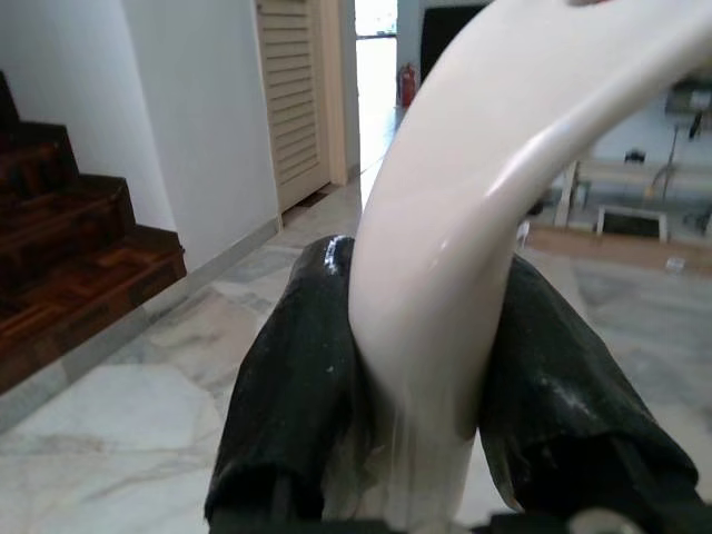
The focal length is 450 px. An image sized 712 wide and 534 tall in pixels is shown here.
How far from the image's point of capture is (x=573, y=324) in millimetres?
65

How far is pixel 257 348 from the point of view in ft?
0.202

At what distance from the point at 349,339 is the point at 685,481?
55 millimetres

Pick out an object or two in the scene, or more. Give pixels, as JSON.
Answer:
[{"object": "dustpan handle", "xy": [468, 200]}]

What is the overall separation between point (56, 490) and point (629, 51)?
1.182 metres

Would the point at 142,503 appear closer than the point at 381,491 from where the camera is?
No

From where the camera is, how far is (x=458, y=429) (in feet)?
0.227

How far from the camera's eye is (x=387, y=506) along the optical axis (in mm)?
77

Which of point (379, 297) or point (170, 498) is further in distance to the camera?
point (170, 498)

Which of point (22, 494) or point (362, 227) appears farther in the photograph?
point (22, 494)

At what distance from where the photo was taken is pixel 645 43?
62 millimetres

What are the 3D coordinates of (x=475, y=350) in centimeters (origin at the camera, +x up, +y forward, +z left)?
(-1.2, 6.0, -1.6)

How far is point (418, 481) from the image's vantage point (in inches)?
2.96

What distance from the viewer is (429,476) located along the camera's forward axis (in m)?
0.075

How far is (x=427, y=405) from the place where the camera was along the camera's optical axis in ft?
0.208

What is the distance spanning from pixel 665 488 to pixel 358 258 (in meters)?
0.056

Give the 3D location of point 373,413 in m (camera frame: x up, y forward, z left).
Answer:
(-0.022, 0.065, -0.002)
